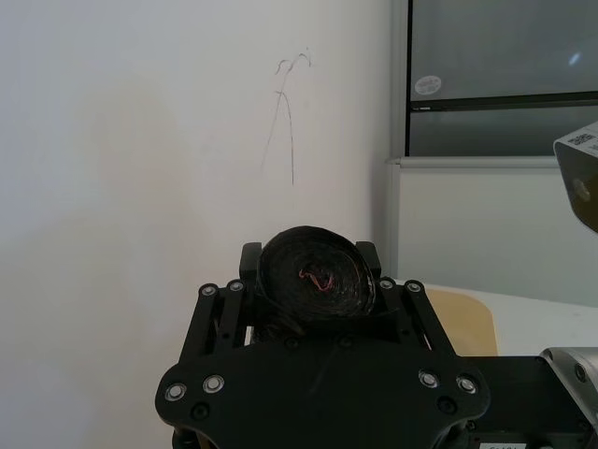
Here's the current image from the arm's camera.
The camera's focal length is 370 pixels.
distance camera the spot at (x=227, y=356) ~116 mm
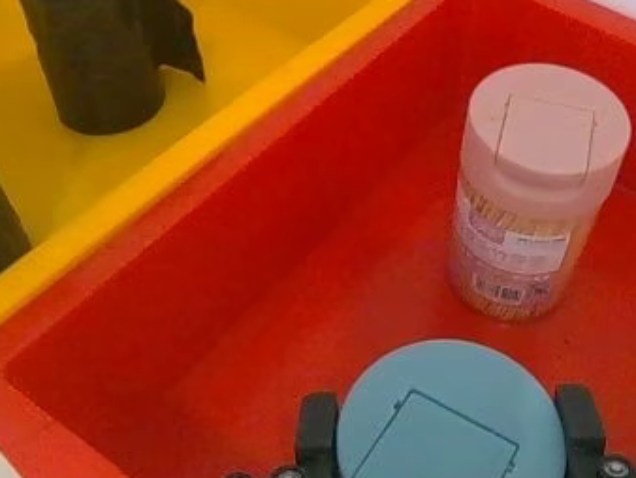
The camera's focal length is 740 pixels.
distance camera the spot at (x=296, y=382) ~257 mm
